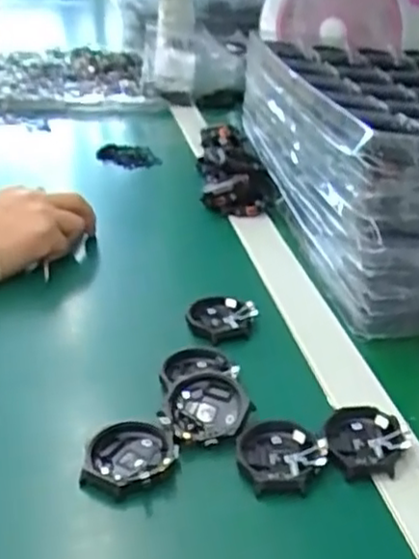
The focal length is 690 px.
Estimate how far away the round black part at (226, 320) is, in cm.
55.4
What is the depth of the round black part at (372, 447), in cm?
42.7
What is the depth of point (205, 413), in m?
0.430
